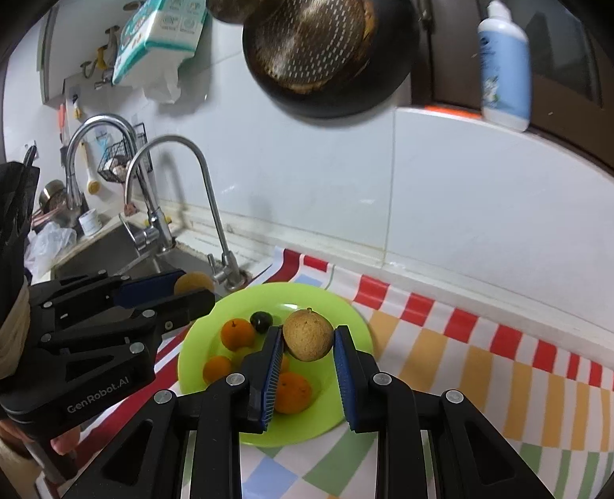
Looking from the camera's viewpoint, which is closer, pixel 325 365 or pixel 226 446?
pixel 226 446

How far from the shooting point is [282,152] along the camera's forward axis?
1.090 feet

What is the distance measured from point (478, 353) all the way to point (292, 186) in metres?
0.344

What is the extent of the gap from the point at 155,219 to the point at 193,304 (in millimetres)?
462

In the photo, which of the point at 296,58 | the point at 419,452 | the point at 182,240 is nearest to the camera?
the point at 419,452

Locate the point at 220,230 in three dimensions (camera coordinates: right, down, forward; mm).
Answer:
(-128, -29, 347)

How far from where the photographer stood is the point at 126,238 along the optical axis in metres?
0.668

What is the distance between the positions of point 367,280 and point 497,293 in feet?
0.599

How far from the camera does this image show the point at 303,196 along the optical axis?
1.155ft

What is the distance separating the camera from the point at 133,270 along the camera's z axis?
1.566 ft

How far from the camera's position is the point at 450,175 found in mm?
221

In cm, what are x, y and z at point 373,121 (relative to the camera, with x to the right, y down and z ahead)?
(7.4, -14.5, 24.0)

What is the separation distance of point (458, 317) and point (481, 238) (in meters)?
0.105

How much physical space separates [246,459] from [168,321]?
6.13 inches

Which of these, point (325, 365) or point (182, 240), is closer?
point (325, 365)

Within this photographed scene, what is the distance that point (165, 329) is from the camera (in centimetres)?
11.4

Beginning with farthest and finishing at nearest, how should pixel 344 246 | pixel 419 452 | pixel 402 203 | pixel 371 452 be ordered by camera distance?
pixel 344 246, pixel 402 203, pixel 371 452, pixel 419 452

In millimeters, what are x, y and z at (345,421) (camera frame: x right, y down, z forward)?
(36, 161, 186)

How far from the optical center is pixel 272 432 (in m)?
0.169

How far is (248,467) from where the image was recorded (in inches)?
5.83

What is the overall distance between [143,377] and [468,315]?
333mm

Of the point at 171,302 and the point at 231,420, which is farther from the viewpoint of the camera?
the point at 171,302

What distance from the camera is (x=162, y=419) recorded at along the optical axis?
0.152ft
